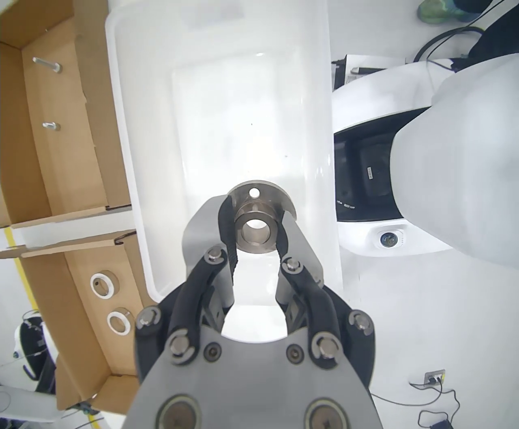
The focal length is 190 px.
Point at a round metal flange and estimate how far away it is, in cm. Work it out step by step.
Pixel: (260, 203)
Endpoints: (258, 181), (270, 251)
Size in pixels = √((270 - 258)² + (251 - 181)²) = 71 px
True size ≈ 5.1 cm
Distance from the camera = focal length · true size / size in pixels = 190 · 5.1 / 71 = 13.6 cm
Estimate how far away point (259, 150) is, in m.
0.26
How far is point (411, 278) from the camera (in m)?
0.96
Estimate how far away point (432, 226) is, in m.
0.23
